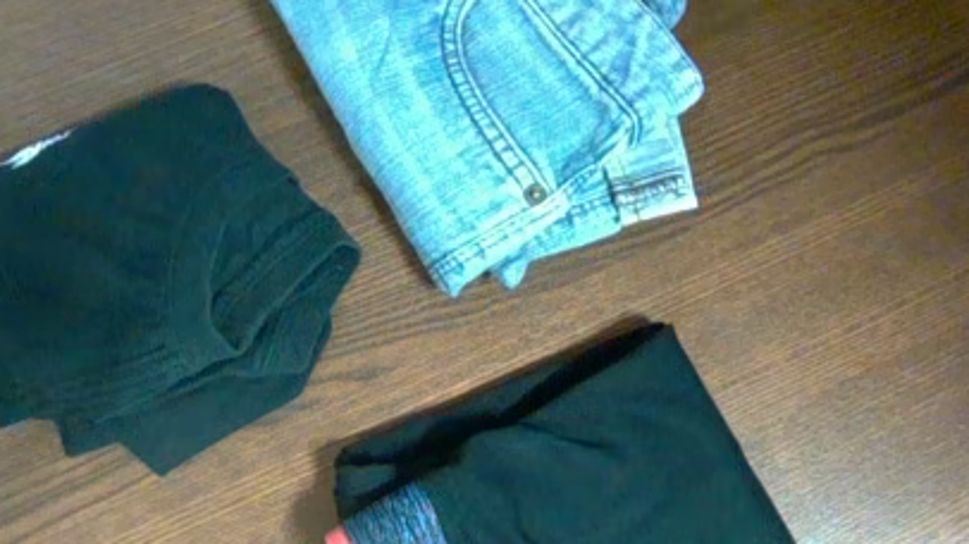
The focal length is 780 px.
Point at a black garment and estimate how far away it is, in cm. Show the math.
Pixel: (146, 256)
Opposite edges: (82, 127), (222, 436)
Apparent span = √((222 - 82)² + (436 - 127)²) = 339 px
Physical span ≈ 15.5 cm
Depth = focal length · physical span / apparent span = 780 · 15.5 / 339 = 35.7 cm
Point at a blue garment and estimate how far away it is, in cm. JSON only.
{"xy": [507, 75], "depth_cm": 35.1}
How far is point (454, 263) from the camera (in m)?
0.347
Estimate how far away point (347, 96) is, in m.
0.352
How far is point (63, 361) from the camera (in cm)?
32.9
